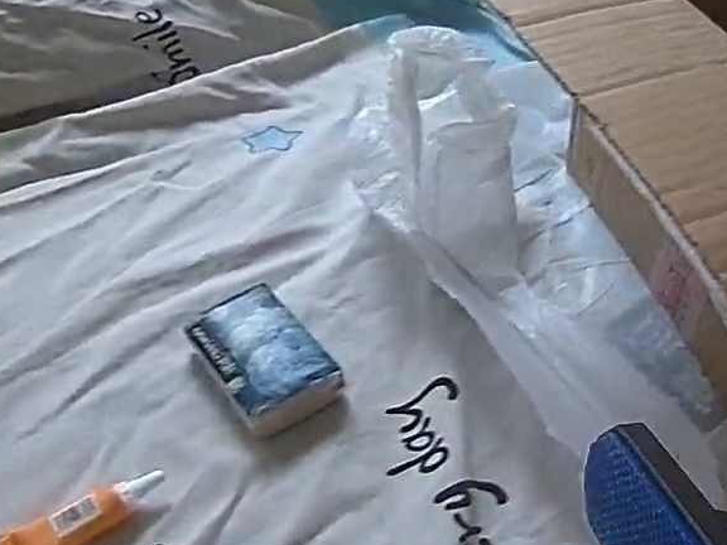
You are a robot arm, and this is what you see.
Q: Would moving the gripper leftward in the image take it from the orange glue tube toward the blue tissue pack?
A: no
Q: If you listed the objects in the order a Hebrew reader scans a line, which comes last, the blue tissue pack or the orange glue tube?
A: the orange glue tube
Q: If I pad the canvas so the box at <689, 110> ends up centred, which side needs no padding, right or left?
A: left
